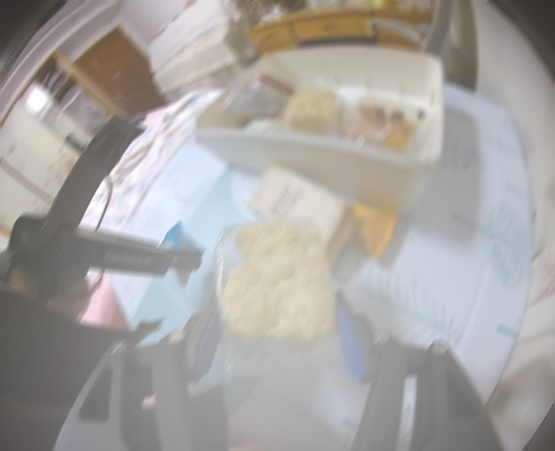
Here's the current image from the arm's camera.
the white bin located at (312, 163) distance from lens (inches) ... 7.7
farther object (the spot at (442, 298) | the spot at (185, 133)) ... spot at (185, 133)
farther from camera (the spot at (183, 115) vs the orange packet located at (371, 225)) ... spot at (183, 115)
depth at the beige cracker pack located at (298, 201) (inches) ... 7.9
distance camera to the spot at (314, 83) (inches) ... 12.9
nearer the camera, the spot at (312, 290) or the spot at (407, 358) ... spot at (407, 358)
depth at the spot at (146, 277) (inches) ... 11.9
